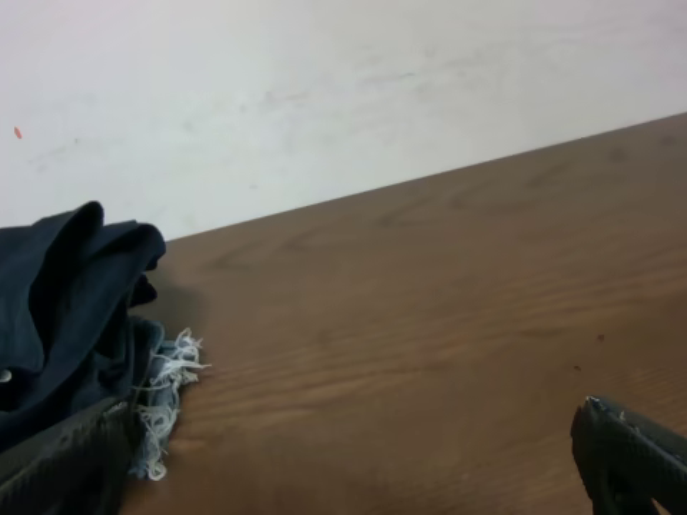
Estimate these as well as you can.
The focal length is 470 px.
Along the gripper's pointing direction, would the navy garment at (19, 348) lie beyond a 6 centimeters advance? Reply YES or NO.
YES
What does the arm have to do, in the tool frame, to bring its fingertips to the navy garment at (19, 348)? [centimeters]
It's 17.7 centimeters left, 7.7 centimeters down and 12.5 centimeters forward in the gripper's frame.
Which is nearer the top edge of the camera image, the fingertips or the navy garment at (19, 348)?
The navy garment at (19, 348) is nearer the top of the camera image than the fingertips.
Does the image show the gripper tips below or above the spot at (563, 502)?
The gripper tips appear above the spot at (563, 502) in the image.
